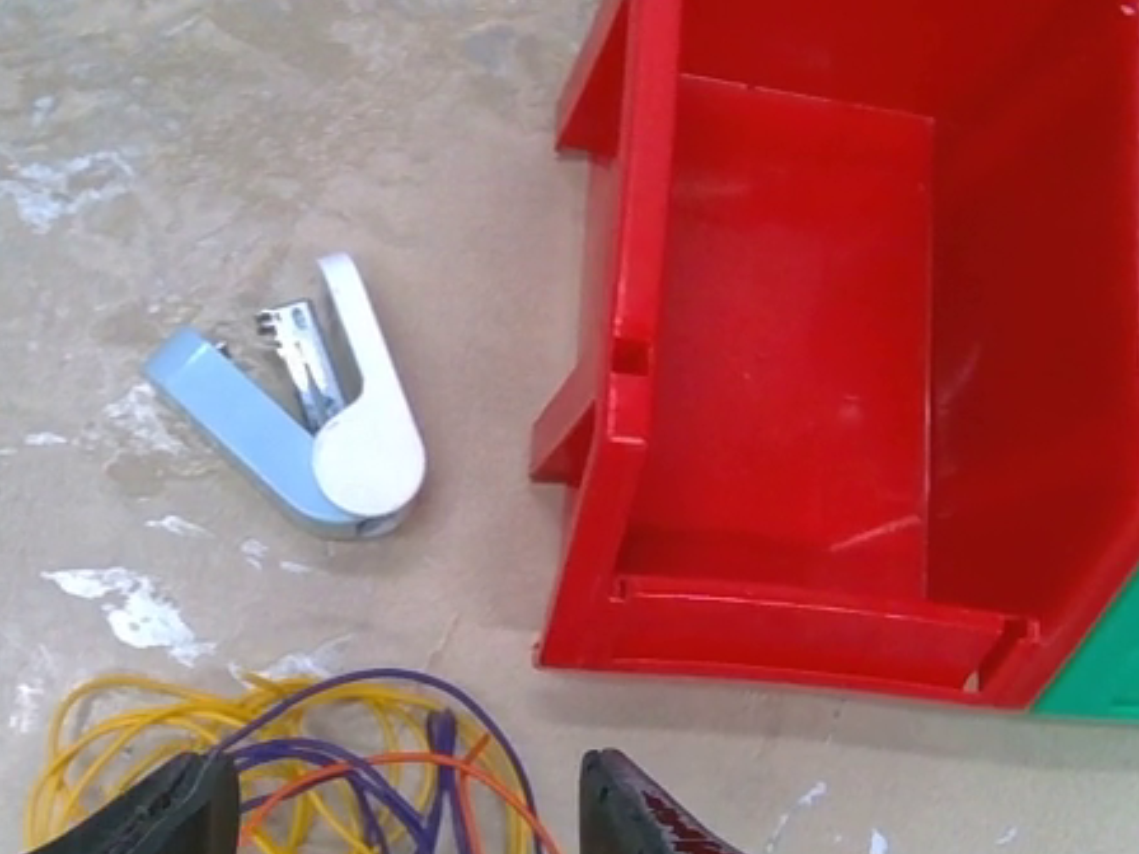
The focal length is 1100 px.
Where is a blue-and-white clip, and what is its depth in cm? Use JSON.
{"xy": [336, 466], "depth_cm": 24.6}
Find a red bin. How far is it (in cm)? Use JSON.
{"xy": [860, 430], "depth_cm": 29.4}
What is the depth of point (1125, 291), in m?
0.23
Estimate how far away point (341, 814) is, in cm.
26.2
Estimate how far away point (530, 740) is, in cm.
27.2
